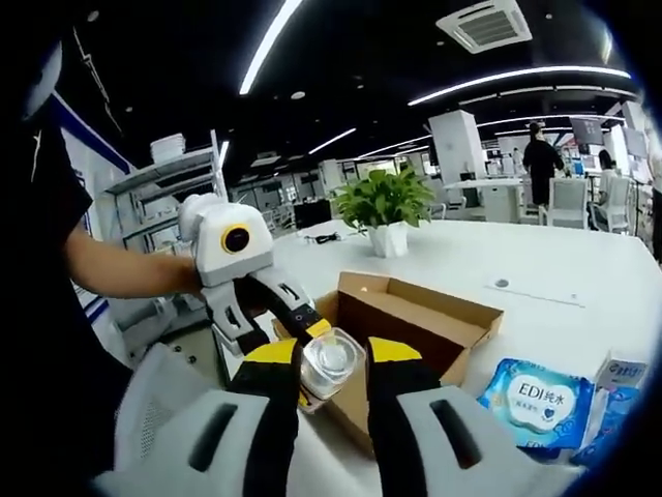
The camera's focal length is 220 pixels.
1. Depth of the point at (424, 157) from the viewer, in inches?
approximately 214.8 in
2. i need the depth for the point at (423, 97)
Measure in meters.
approximately 3.346 m
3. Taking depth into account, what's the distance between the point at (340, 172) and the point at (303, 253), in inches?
approximately 211.8 in
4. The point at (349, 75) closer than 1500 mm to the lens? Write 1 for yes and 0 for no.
0
